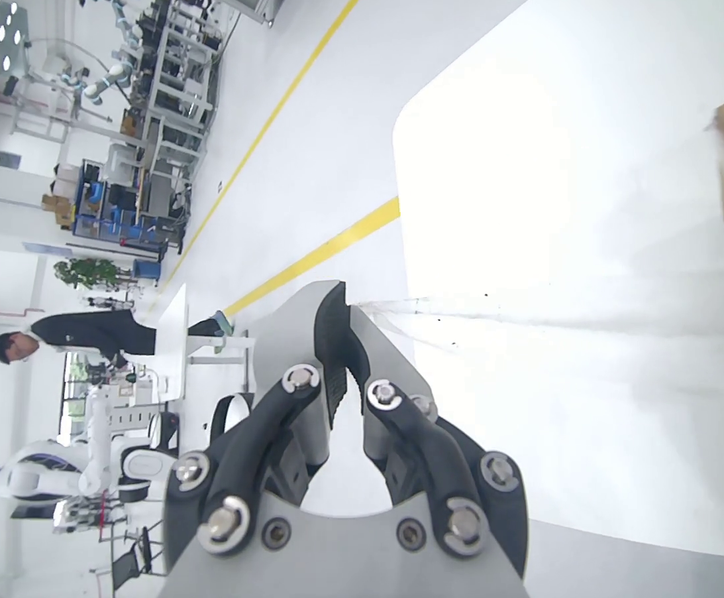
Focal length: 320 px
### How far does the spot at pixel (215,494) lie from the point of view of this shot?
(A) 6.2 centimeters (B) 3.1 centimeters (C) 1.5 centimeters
A

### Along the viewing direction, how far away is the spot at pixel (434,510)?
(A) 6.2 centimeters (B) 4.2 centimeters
A

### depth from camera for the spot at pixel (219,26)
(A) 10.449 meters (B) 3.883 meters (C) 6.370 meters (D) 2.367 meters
B

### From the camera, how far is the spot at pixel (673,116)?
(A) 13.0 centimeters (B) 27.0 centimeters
B

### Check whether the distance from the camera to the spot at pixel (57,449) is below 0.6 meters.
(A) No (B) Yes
A

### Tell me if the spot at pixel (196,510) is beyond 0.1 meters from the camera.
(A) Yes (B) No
B

